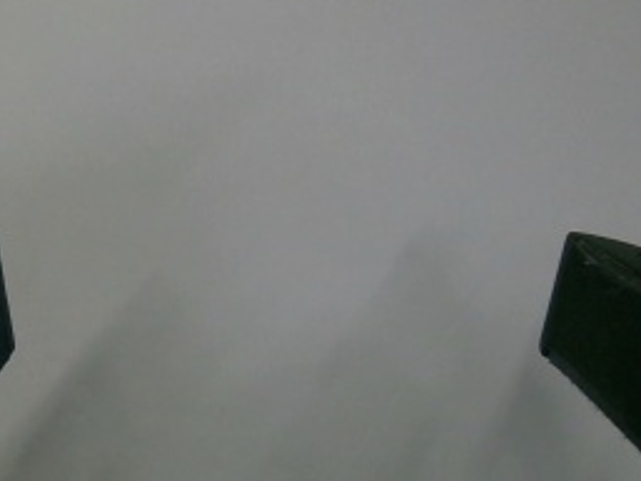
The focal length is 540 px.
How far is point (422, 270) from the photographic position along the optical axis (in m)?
0.14

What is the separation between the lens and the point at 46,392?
107 millimetres

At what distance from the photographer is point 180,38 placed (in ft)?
0.53

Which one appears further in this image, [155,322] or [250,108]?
[250,108]

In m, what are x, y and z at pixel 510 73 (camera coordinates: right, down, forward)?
(0.055, -0.049, 0.171)

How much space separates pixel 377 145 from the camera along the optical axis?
0.15 metres

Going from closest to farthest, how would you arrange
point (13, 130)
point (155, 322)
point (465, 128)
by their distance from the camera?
point (155, 322), point (13, 130), point (465, 128)

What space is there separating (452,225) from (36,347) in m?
0.10

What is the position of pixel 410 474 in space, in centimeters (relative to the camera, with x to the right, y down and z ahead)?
(1.8, 4.7, 11.1)

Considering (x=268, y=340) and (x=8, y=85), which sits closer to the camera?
(x=268, y=340)

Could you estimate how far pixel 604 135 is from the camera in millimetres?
165

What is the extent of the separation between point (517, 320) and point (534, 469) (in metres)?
0.03

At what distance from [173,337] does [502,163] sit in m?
0.10

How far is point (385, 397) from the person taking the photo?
4.64 inches

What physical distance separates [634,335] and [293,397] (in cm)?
6.4

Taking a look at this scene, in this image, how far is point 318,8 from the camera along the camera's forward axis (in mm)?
174

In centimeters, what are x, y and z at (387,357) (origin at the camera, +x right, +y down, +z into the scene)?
(1.4, 2.6, 12.3)

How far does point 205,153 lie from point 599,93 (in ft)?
0.38

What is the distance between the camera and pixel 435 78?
0.17 m

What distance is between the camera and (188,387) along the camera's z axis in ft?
0.37

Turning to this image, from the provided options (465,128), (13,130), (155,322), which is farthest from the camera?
(465,128)

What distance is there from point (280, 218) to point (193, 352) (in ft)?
0.14

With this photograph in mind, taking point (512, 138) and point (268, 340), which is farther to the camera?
point (512, 138)
